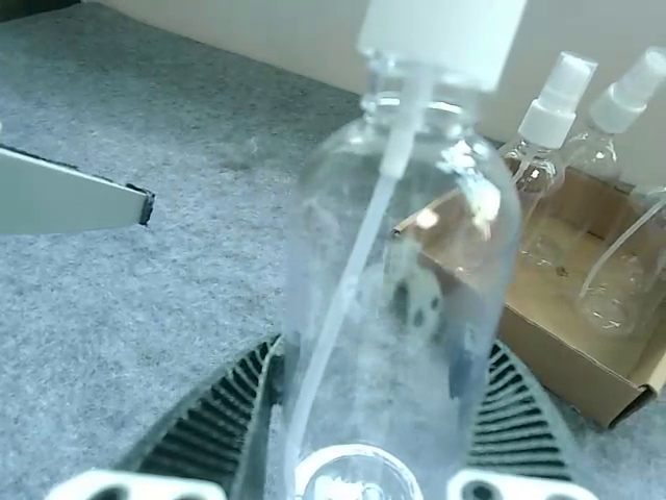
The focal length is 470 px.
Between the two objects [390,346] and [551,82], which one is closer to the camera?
[390,346]

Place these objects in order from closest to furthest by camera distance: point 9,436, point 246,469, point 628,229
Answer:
1. point 246,469
2. point 9,436
3. point 628,229

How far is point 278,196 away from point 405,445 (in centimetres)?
25.8

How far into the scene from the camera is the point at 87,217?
0.15 m

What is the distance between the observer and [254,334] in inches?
10.55

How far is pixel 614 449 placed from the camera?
0.766 feet

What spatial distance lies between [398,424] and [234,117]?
1.260ft

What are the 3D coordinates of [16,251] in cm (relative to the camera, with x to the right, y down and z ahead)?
(-21.0, 0.1, 30.1)

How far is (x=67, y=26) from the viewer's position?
0.59m

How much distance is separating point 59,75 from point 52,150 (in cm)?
15.5

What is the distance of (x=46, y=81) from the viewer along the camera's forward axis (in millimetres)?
479

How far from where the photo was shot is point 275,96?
1.624 feet

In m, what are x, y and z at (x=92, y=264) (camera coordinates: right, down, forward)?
(-0.159, 0.009, 0.298)

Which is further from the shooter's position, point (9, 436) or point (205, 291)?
point (205, 291)

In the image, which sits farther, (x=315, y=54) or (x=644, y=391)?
(x=315, y=54)

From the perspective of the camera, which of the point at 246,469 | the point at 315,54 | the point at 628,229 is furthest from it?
the point at 315,54

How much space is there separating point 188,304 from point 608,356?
0.813ft

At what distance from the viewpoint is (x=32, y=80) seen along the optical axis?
0.48 m

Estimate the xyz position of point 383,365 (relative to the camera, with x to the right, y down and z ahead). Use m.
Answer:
(0.011, 0.033, 0.133)

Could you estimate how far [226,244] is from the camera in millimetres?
321

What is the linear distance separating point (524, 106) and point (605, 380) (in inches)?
11.13

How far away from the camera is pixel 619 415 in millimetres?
232

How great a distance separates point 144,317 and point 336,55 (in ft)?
1.14
